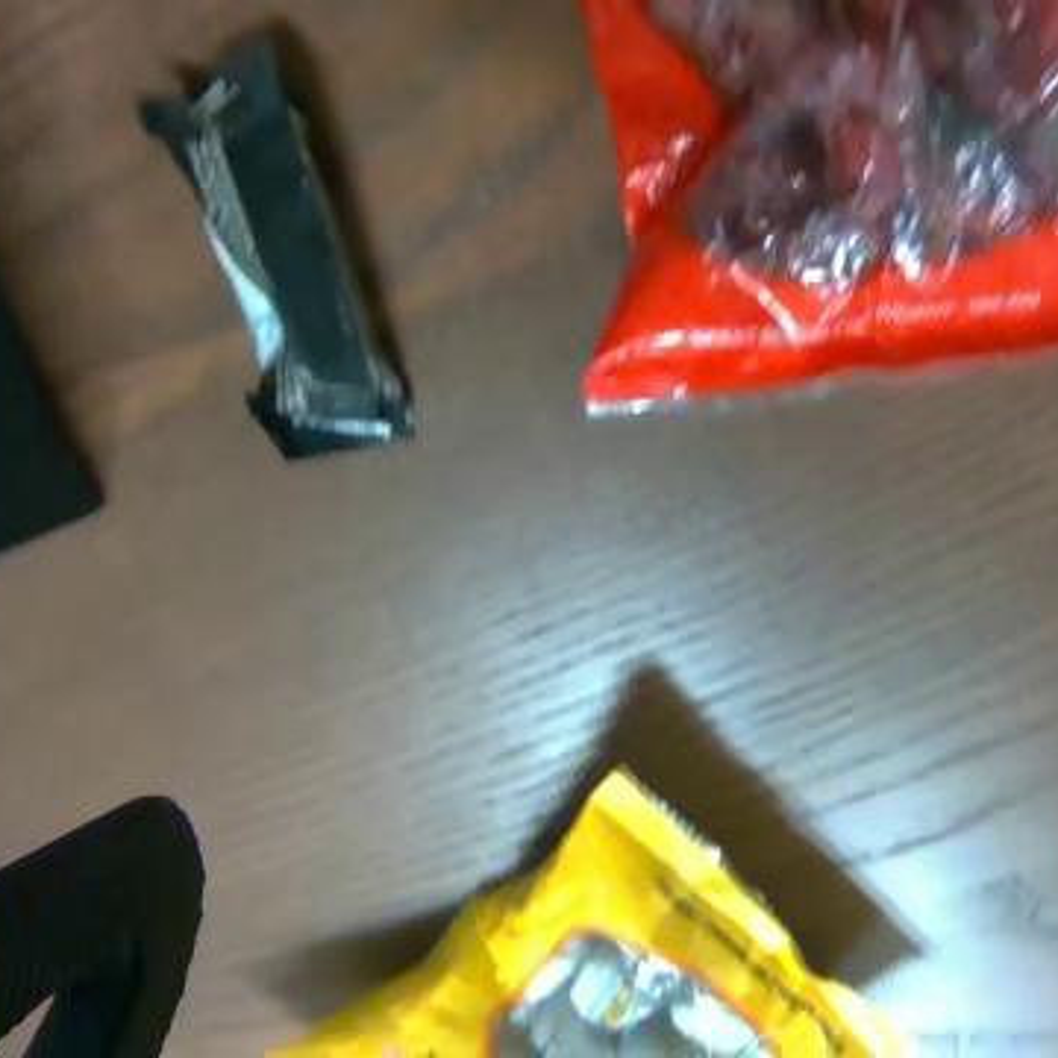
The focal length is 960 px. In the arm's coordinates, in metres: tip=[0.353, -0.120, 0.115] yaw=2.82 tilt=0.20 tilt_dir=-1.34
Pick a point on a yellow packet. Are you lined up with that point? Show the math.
Yellow packet: at (603, 971)
Going straight down, the gripper lands at: (719, 536)
Gap right in the picture ≈ -0.024 m
Gap up in the picture ≈ -0.099 m
Picture right, in the arm's axes = (cos(yaw), sin(yaw)) = (cos(2.82), sin(2.82)) = (-0.949, 0.316)
Picture up, in the arm's axes = (-sin(yaw), cos(yaw)) = (-0.316, -0.949)
Move = gap right × picture right + gap up × picture up = -0.024 × (-0.949, 0.316) + (-0.099) × (-0.316, -0.949) = (0.054, 0.086) m
Target = tip + move = (0.353, -0.120) + (0.054, 0.086) = (0.407, -0.034) m
Length of the move = √(0.054² + 0.086²) = 0.102 m
Lined up (within 0.02 m)? 0.102 ≥ 0.02, so no
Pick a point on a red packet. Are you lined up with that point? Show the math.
Red packet: at (883, 192)
Going straight down, the gripper lands at: (719, 536)
Gap right in the picture ≈ 0.028 m
Gap up in the picture ≈ 0.071 m
Picture right, in the arm's axes = (cos(yaw), sin(yaw)) = (cos(2.82), sin(2.82)) = (-0.949, 0.316)
Picture up, in the arm's axes = (-sin(yaw), cos(yaw)) = (-0.316, -0.949)
Move = gap right × picture right + gap up × picture up = 0.028 × (-0.949, 0.316) + 0.071 × (-0.316, -0.949) = (-0.049, -0.059) m
Target = tip + move = (0.353, -0.120) + (-0.049, -0.059) = (0.304, -0.179) m
Length of the move = √((-0.049)² + (-0.059)²) = 0.077 m
Lined up (within 0.02 m)? 0.077 ≥ 0.02, so no
